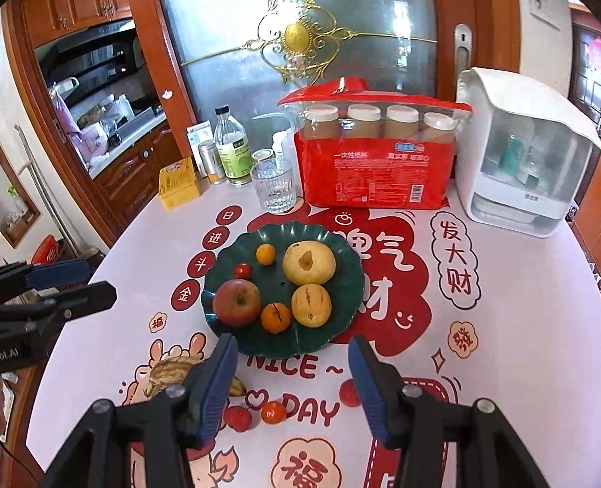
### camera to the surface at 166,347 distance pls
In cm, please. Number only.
34

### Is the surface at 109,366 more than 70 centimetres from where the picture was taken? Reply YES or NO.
NO

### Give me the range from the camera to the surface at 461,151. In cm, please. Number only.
43

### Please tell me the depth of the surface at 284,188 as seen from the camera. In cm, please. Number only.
49

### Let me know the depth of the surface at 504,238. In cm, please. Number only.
41

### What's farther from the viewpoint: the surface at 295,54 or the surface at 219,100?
surface at 219,100

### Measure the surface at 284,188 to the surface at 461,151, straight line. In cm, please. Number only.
36

